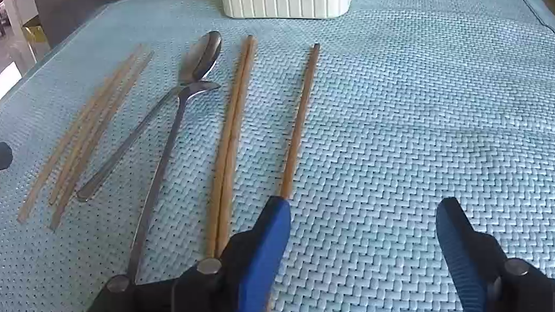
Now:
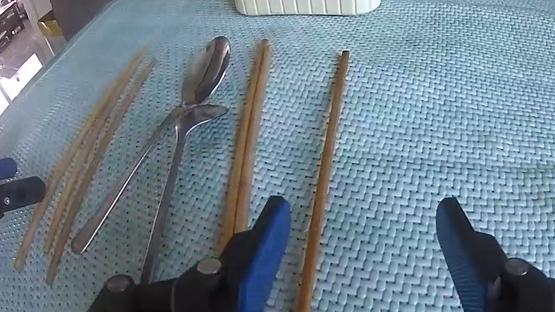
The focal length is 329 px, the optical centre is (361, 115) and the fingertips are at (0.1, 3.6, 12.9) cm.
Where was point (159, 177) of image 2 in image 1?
[160, 138]
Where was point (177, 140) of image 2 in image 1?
[178, 108]
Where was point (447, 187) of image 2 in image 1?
[396, 141]
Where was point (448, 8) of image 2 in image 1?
[406, 13]
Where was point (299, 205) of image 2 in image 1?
[277, 154]
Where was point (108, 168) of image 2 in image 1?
[112, 135]
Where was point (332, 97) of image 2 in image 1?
[305, 78]
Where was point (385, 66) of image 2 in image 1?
[350, 56]
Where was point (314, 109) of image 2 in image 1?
[290, 87]
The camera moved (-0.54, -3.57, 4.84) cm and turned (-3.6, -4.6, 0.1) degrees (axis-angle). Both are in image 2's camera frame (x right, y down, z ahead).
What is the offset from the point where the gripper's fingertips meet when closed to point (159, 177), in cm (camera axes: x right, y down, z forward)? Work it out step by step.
In image 1: (160, 138)
Lens distortion: too large to triangulate
Depth by eye ≈ 17.9 cm
Right of the camera ≈ -13.0 cm
Down from the camera ≈ 3.9 cm
From the fingertips = (right, down, depth) − fingertips = (-13.0, 3.9, 17.9) − (0.1, 3.6, 12.9) = (-13.1, 0.3, 5.0) cm
If I closed now, would that point be between the fingertips? no
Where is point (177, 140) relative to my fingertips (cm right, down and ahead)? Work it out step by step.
In image 1: (178, 108)
Lens distortion: large, but it mostly cancels out here
Corrected for the turn = (178, 108) rotated by (3.6, 4.6, -0.1) degrees = (211, 88)
Shift in y = 88 − 140 = -52 px
Pixels from centre = 88 − 115 = -27 px
Depth = (focal length × move down − pixels from centre × move ahead) / shift = (329 × (-3.57) − (-27) × 4.84) / (-52) = (-1174.53 − (-130.68)) / (-52) = -1043.85 / (-52) = 20.1 cm
Right of the camera ≈ -12.8 cm
Down from the camera ≈ 1.7 cm
From the fingertips = (right, down, depth) − fingertips = (-12.8, 1.7, 20.1) − (0.1, 3.6, 12.9) = (-12.9, -1.9, 7.2) cm
If I closed now, would that point be between the fingertips? no
